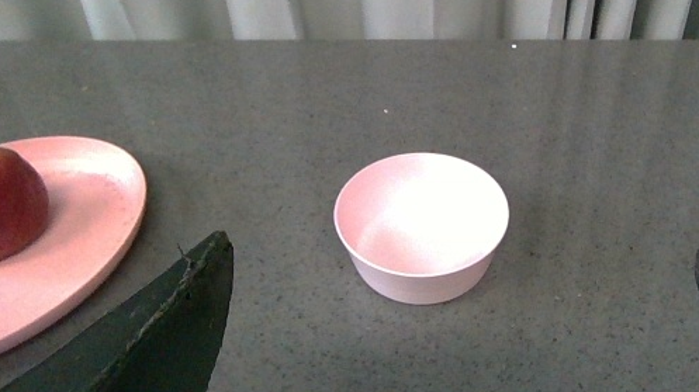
How far away from the fingertips is the plate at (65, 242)?
Approximately 0.42 m
Tell me whether the jaws would still fall short of the bowl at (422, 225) once pushed 0.4 m along their axis. Reply YES or NO.
NO
